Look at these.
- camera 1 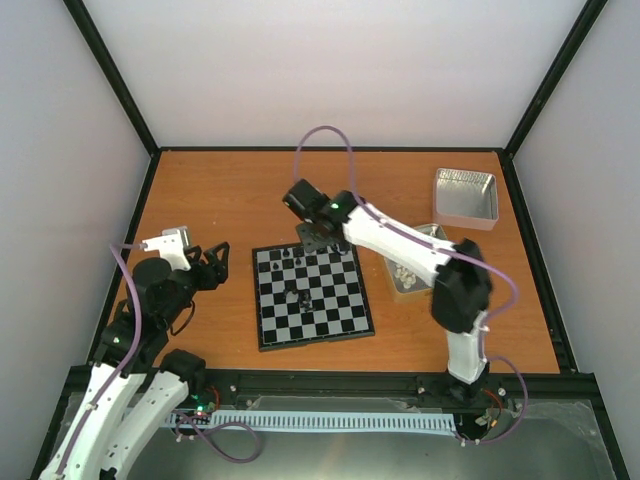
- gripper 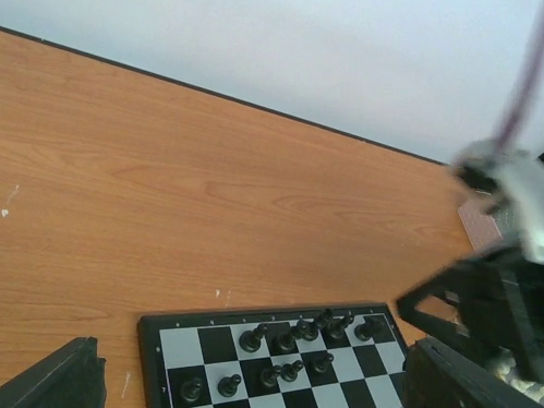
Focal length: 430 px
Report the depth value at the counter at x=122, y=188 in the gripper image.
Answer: 44.4 centimeters
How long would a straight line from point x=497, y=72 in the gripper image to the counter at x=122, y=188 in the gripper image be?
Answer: 65.4 centimeters
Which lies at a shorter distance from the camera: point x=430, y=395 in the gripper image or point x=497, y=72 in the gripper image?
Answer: Point x=430, y=395 in the gripper image
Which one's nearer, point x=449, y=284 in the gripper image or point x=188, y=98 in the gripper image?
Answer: Point x=449, y=284 in the gripper image
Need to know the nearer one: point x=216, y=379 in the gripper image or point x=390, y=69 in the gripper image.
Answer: Point x=216, y=379 in the gripper image
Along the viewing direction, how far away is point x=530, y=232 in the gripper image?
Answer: 23.5 centimeters
